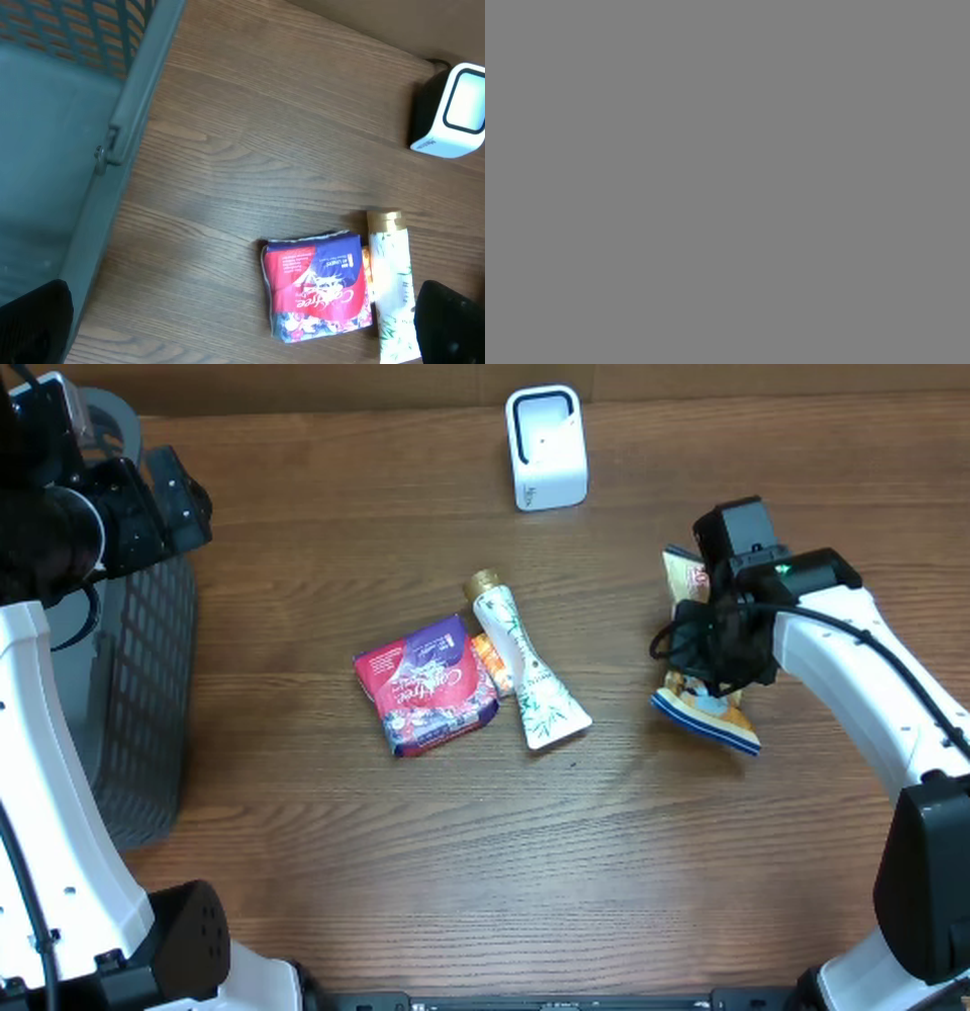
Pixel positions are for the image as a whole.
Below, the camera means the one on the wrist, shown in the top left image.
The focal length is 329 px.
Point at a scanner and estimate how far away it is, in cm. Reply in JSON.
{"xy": [458, 109], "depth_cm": 47.0}
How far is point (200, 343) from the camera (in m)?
0.437
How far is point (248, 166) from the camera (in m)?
0.480
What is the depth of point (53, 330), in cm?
8.4
